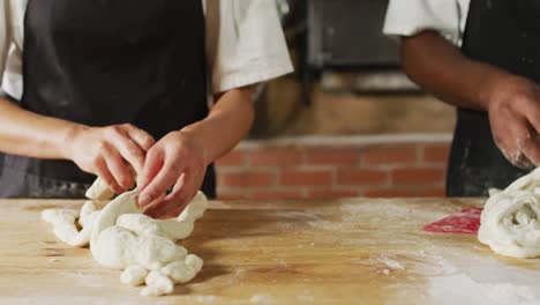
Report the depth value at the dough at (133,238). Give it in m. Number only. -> 1.43
